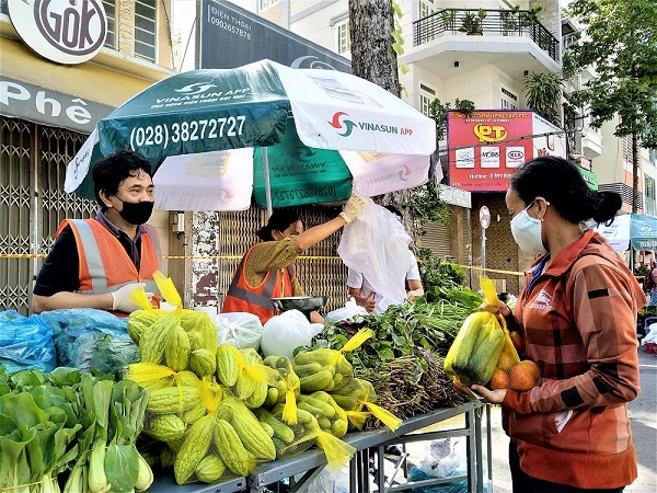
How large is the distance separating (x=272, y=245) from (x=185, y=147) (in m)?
0.85

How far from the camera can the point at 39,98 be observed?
18.5 feet

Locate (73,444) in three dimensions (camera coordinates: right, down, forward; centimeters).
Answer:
(-66, 52, 138)

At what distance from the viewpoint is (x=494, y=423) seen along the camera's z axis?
5945 millimetres

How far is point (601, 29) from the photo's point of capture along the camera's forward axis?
18219mm

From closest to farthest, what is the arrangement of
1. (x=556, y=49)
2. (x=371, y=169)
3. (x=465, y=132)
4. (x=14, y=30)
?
1. (x=371, y=169)
2. (x=14, y=30)
3. (x=465, y=132)
4. (x=556, y=49)

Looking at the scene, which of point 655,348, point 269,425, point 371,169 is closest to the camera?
point 269,425

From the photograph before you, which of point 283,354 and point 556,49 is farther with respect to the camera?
point 556,49

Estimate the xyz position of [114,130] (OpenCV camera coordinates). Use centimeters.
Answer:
(-124, -67, 307)

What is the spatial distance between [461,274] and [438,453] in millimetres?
1679

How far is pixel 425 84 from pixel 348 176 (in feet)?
50.3

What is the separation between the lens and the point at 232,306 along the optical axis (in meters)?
3.53

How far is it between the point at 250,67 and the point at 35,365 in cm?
233

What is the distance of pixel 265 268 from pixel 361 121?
1122mm

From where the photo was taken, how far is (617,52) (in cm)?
1848

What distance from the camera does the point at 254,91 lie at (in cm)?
310

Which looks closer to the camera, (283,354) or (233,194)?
(283,354)

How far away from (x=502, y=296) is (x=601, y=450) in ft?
5.59

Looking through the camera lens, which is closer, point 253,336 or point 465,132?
point 253,336

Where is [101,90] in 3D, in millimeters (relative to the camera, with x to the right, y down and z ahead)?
(-2842, -1952, 6637)

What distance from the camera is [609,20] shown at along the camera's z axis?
59.2 ft

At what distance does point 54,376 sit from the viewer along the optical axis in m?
1.62

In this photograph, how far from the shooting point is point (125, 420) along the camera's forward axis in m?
1.46
